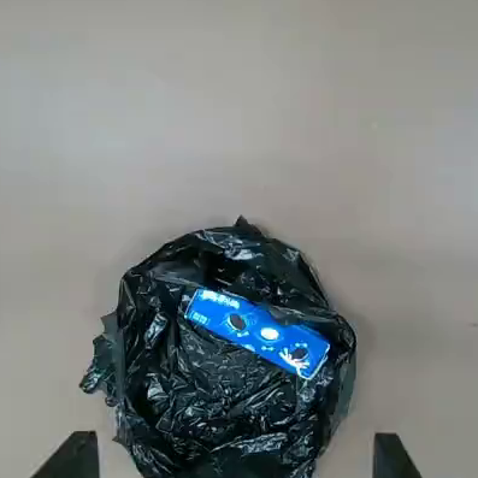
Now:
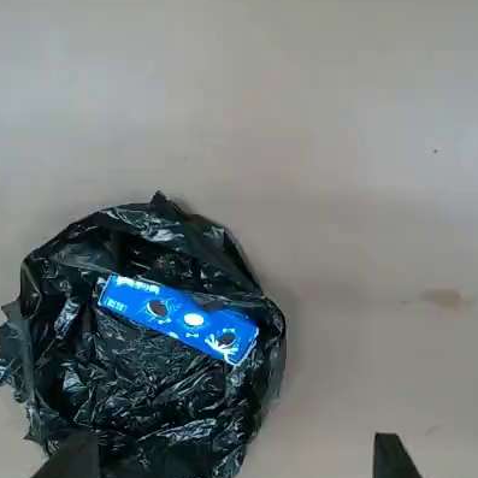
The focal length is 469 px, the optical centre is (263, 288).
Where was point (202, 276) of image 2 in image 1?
[279, 292]
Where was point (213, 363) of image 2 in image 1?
[285, 378]
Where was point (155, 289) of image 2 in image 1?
[236, 304]
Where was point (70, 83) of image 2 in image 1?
[168, 125]
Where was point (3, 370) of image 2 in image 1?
[96, 377]
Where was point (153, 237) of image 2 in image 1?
[236, 256]
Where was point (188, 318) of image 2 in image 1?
[264, 332]
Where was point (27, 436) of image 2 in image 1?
[114, 438]
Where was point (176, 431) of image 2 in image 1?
[248, 443]
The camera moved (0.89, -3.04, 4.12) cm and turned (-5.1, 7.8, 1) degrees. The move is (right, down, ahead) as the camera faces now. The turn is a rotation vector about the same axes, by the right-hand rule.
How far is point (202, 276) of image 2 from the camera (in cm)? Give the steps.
Same point in image 1: (279, 292)
Lens distortion: small
Corrected for the turn = (279, 292) rotated by (5.1, -7.8, -1) degrees = (215, 250)
Parallax in y = 250 - 276 = -26 px
Pixels from centre = 250 - 288 = -38 px
Depth = (focal length · move down - pixels from centre · move ahead) / parallax = (469 · (-3.04) - (-38) · 4.12) / (-26) = (-1425.76 - (-156.56)) / (-26) = -1269.2 / (-26) = 48.8 cm
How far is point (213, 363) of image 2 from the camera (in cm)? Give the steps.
Same point in image 1: (285, 378)
Lens distortion: small
Corrected for the turn = (285, 378) rotated by (5.1, -7.8, -1) degrees = (222, 336)
Parallax in y = 336 - 363 = -27 px
Pixels from centre = 336 - 288 = 48 px
Depth = (focal length · move down - pixels from centre · move ahead) / parallax = (469 · (-3.04) - 48 · 4.12) / (-27) = (-1425.76 - 197.76) / (-27) = -1623.52 / (-27) = 60.1 cm
